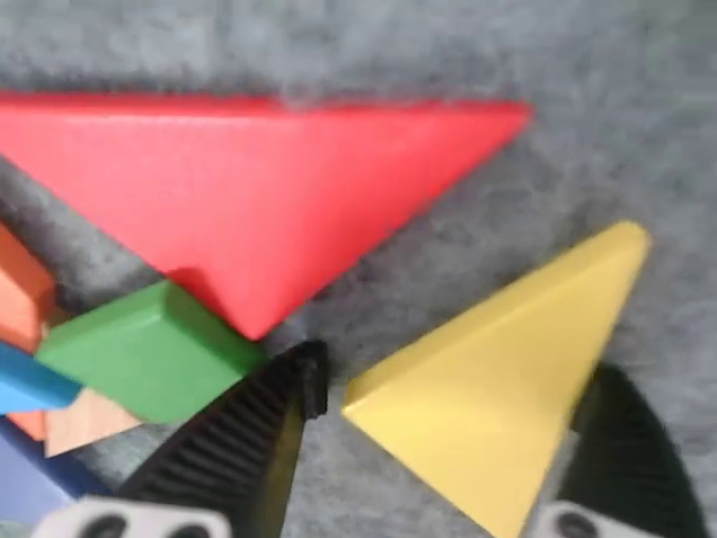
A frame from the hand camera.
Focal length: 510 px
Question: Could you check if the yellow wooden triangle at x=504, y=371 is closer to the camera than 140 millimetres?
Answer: Yes

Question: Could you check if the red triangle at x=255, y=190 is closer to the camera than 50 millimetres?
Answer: No

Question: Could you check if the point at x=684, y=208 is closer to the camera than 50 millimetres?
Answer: No

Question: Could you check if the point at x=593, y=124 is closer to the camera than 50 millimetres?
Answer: No

